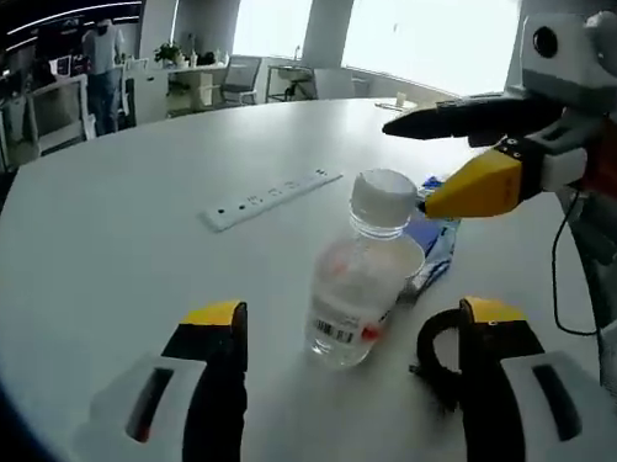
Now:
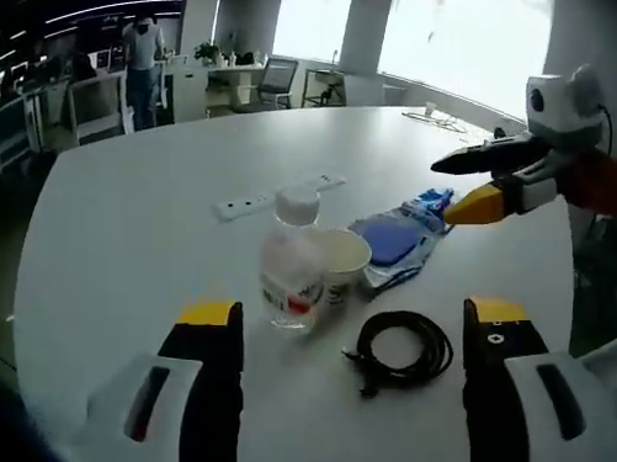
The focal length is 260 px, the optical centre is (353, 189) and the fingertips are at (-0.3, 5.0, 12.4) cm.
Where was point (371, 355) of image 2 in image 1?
[436, 362]
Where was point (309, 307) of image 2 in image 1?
[379, 329]
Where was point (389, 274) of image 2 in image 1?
[426, 271]
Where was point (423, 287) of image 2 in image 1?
[459, 280]
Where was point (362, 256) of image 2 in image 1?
[420, 257]
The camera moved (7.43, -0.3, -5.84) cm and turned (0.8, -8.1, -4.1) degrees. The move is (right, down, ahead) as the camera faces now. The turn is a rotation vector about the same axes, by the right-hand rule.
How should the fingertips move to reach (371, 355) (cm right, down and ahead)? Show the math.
Match in image 1: (436, 362)
Lens distortion: too large to triangulate
Depth by eye ≈ 23.1 cm
Right of the camera ≈ 2.0 cm
Down from the camera ≈ 17.3 cm
Offset = (right, down, depth) - fingertips = (2.0, 17.3, 23.1) - (-0.3, 5.0, 12.4) = (2.3, 12.3, 10.7) cm
Would the fingertips close on that exact spot? no
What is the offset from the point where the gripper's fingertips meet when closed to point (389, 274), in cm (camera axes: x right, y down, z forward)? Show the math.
Match in image 1: (426, 271)
Lens distortion: small
Without the rotation = (426, 271) rotated by (-0.8, 8.1, 4.1) degrees = (461, 286)
Disparity in x = 461 - 389 = 72 px
Pixels from centre = 461 - 353 = 108 px
Depth = (focal length · move right - pixels from centre · move ahead) / disparity = (260 · 7.43 - 108 · (-5.84)) / 72 = (1931.8 - (-630.72)) / 72 = 2562.52 / 72 = 35.6 cm
Right of the camera ≈ 5.2 cm
Down from the camera ≈ 12.1 cm
Offset = (right, down, depth) - fingertips = (5.2, 12.1, 35.6) - (-0.3, 5.0, 12.4) = (5.5, 7.1, 23.2) cm
Would the fingertips close on that exact spot? no
